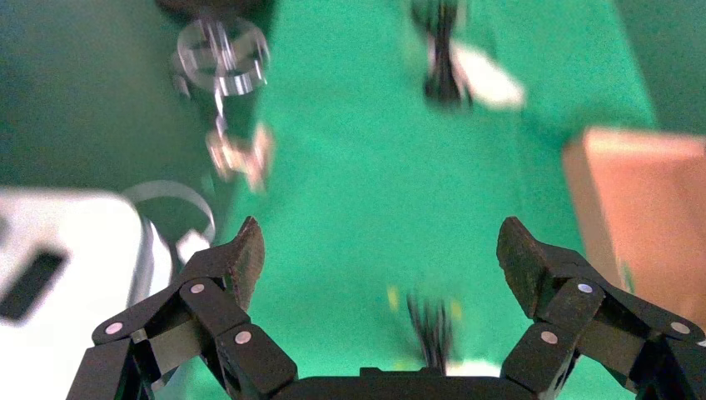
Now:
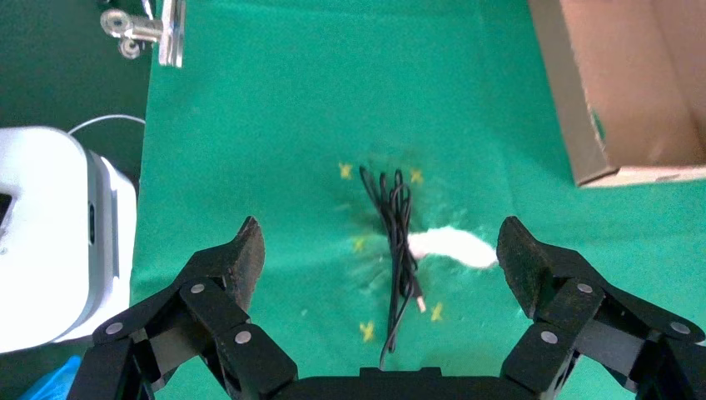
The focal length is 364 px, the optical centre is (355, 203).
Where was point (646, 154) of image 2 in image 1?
[678, 312]
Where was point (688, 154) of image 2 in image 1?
out of view
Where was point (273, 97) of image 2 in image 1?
[335, 221]
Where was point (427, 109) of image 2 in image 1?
[470, 246]
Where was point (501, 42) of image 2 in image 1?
[538, 191]
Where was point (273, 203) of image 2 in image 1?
[323, 321]
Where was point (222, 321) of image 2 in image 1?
on the gripper
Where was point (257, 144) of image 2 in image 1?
[316, 262]
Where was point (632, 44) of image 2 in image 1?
[657, 204]
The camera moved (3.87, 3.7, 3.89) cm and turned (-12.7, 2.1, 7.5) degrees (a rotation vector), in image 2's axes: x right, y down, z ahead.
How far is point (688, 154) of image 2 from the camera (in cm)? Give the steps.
Match in image 1: out of view, so can't triangulate
Estimated depth ≈ 40.9 cm
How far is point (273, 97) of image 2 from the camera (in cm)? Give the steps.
Match in image 1: (335, 221)
Lens distortion: small
Without the rotation = (335, 221) rotated by (12.7, -2.1, -7.5) degrees = (318, 143)
Disparity in y = 143 − 97 = 46 px
Pixels from centre = 143 − 203 = -60 px
Depth = (focal length × move down − pixels from centre × move ahead) / disparity = (364 × 3.7 − (-60) × 3.89) / 46 = (1346.8 − (-233.4)) / 46 = 1580.2 / 46 = 34.4 cm
